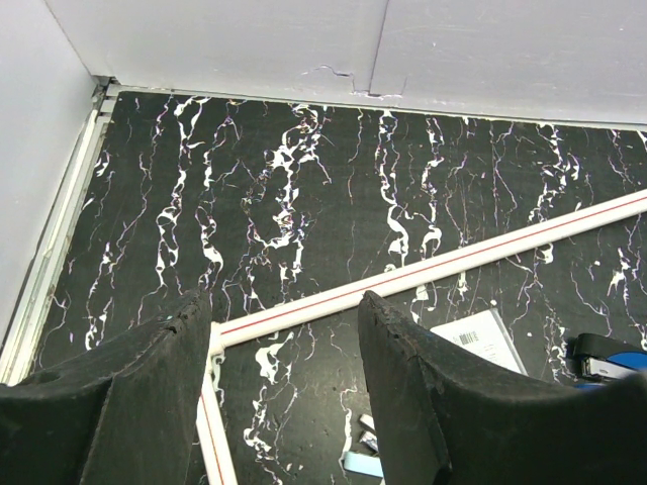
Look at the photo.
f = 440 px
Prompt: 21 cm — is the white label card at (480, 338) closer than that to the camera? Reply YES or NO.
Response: NO

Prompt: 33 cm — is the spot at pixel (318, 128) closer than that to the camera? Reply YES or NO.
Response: NO

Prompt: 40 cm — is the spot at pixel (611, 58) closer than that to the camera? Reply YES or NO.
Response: NO

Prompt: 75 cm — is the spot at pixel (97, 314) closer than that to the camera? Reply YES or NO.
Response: YES

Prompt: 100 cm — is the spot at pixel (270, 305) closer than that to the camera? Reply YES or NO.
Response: YES

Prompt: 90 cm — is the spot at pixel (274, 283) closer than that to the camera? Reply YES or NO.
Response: YES

